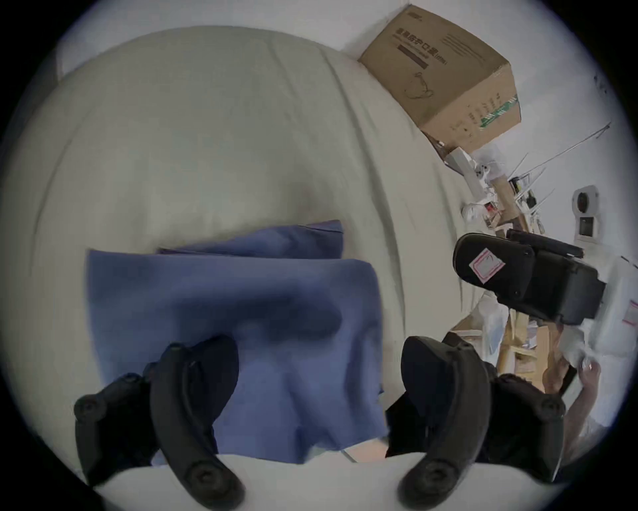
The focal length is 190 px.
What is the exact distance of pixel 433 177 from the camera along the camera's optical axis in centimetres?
40.5

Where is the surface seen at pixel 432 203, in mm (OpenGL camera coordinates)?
(242, 114, -349)

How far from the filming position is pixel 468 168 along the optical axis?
64.3cm

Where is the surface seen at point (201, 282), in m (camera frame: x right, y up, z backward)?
(-0.064, -0.014, -0.090)

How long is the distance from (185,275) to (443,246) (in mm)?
395

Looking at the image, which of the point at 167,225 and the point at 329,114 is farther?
the point at 329,114

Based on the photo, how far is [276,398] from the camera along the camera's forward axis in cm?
10.7

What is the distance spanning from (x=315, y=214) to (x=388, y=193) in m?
0.14

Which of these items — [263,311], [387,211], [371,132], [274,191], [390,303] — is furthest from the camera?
[371,132]

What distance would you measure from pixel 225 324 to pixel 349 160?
258 mm

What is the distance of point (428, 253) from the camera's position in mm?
284

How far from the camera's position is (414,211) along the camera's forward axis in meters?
0.30

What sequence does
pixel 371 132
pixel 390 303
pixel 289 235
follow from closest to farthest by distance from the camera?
pixel 289 235 < pixel 390 303 < pixel 371 132

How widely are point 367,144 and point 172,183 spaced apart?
0.988 feet

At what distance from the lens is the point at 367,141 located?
0.29 m

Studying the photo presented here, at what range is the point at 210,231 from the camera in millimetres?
145

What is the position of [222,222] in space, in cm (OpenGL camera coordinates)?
(-8.6, 3.0, -15.1)

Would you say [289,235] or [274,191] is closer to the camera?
[289,235]

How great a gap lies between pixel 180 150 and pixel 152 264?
0.474ft

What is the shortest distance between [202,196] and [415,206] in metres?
0.32

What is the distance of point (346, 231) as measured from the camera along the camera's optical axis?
212 mm

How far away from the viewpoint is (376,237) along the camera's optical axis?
0.761 feet

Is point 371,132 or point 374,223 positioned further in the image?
point 371,132
